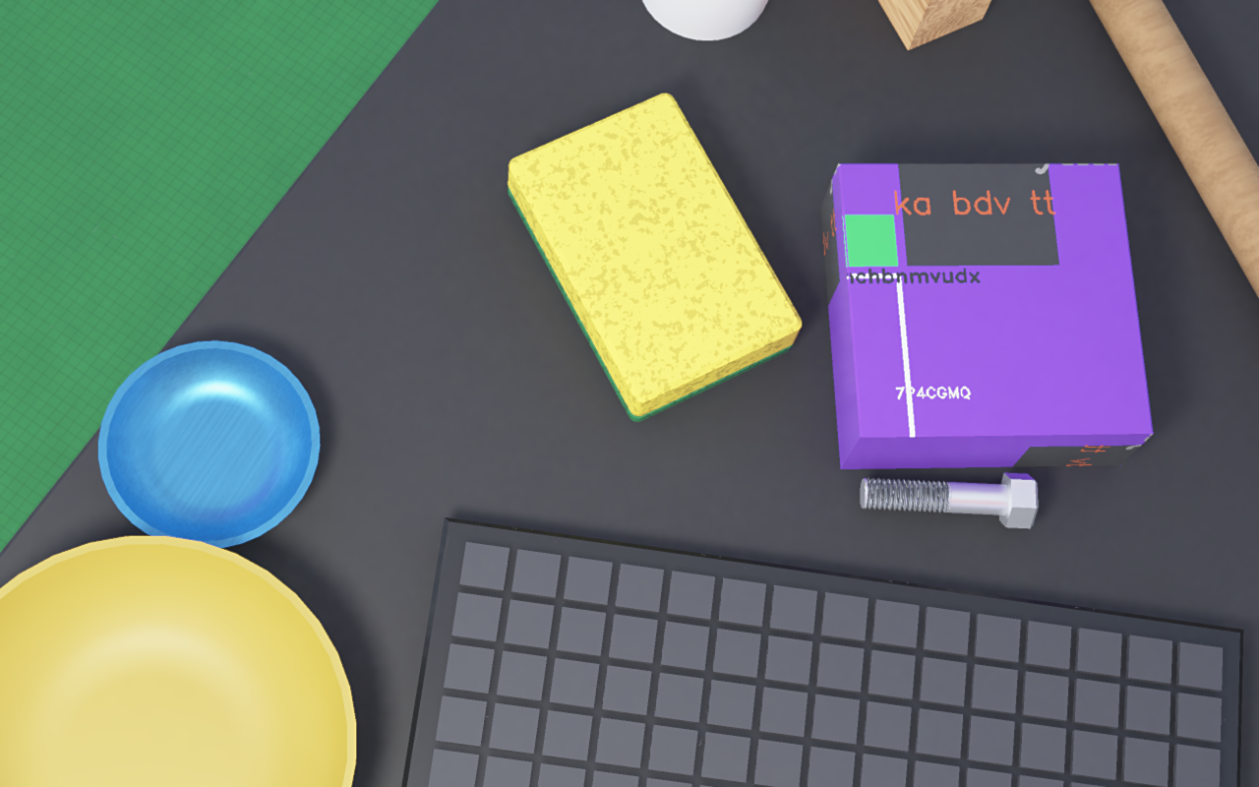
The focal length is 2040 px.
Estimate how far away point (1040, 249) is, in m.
0.773
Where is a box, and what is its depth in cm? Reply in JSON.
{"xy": [983, 316], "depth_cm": 76.2}
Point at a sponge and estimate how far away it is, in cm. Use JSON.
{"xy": [652, 256], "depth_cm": 77.6}
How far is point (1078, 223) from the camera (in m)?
0.778
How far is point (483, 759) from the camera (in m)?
0.721
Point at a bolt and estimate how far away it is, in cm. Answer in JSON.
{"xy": [958, 497], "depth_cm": 76.6}
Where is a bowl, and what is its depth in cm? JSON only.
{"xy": [209, 444], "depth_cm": 76.1}
